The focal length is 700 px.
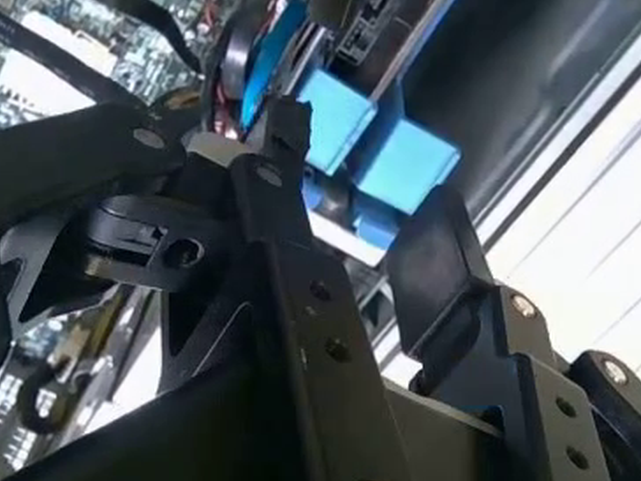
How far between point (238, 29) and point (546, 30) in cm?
10.4

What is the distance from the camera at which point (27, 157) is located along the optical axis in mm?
88

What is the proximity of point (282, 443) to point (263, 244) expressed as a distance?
0.030 meters

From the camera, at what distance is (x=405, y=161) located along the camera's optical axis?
0.207 metres

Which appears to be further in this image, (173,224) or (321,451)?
(173,224)

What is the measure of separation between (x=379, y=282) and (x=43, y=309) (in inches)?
6.24

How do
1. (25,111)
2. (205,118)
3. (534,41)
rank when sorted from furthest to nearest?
(25,111)
(205,118)
(534,41)

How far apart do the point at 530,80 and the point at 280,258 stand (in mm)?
164

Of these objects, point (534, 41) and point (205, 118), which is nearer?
point (534, 41)

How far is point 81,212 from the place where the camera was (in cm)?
9.4

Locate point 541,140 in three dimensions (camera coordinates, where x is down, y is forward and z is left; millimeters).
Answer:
(-29, 198, -64)

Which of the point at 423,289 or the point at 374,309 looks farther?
the point at 374,309

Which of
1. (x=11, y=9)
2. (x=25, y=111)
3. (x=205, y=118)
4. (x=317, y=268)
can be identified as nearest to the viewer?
(x=317, y=268)

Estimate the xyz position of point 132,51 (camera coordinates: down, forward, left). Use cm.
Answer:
(-9.0, 32.8, 8.9)

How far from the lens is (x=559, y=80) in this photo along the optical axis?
211 millimetres

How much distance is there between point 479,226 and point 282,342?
13.8cm

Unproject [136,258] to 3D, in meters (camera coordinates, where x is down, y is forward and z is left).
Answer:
(0.002, 0.102, 0.027)

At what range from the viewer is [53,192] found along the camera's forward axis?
0.085 m

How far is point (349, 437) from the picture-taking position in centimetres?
7.1

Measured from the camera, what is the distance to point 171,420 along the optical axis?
7.2 cm

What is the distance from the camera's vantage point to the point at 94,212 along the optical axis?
0.095 metres

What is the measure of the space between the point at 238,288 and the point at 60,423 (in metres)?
0.327

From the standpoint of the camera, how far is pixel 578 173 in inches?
14.77
